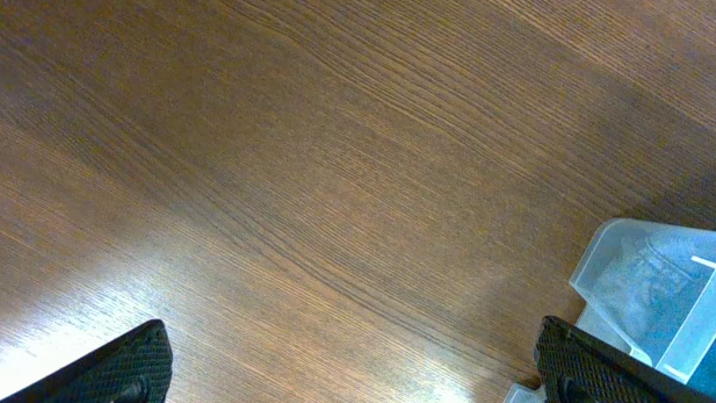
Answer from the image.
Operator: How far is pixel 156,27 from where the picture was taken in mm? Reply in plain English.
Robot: From the viewpoint of this photo, pixel 156,27 is 310mm away.
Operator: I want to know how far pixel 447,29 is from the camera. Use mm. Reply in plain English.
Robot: Pixel 447,29 appears at a camera distance of 299mm.
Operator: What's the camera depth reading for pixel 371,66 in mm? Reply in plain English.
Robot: The scene depth at pixel 371,66 is 306mm.
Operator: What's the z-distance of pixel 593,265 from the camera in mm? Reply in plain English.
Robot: The estimated depth of pixel 593,265 from the camera is 310mm.
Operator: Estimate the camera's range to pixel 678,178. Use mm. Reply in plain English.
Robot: The z-distance from the camera to pixel 678,178 is 307mm.
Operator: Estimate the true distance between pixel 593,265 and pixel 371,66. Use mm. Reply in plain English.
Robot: Between pixel 593,265 and pixel 371,66, the distance is 246mm.
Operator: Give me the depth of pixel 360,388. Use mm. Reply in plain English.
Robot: The scene depth at pixel 360,388 is 347mm.
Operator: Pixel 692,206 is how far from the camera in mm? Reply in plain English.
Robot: As far as I can tell, pixel 692,206 is 309mm from the camera.
